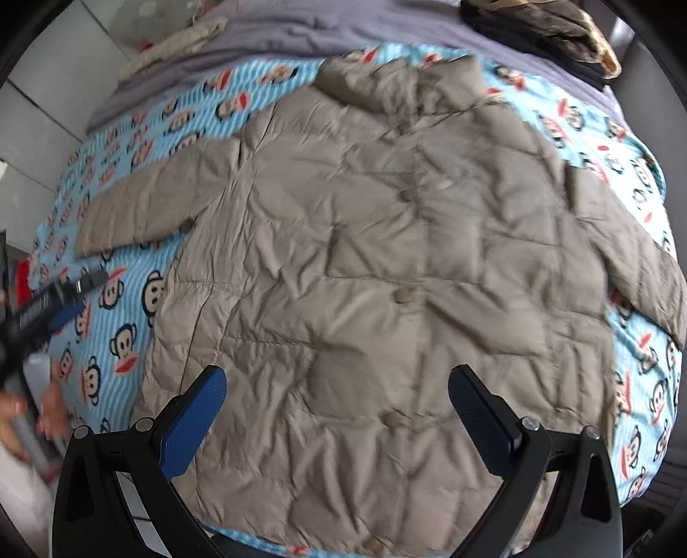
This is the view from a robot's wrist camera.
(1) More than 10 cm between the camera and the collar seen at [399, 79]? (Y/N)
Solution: Y
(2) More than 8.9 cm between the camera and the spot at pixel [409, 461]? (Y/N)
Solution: Y
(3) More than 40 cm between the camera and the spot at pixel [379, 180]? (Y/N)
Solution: N
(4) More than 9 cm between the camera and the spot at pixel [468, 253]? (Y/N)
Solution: Y
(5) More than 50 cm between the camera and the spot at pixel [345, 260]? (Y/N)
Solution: N
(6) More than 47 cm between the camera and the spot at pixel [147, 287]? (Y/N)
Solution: N
